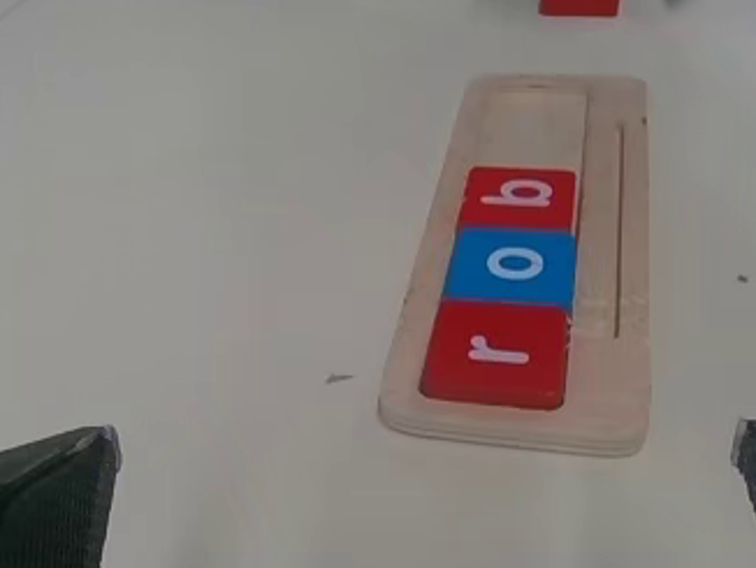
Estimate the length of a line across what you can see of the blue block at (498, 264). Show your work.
True span ≈ 3.6 cm
Endpoints: (450, 260), (572, 271)
Span in pixels = √((572 - 450)² + (271 - 260)²) = 122 px
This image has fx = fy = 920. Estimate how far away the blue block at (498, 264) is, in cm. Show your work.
Depth = focal length × true span / span in pixels = 920 × 3.6 / 122 = 27.1 cm
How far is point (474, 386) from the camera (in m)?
0.243
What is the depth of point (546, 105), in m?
0.360
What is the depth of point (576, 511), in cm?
22.0
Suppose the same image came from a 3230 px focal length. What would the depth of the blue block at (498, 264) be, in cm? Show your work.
Depth = focal length × true span / span in pixels = 3230 × 3.6 / 122 = 95.3 cm
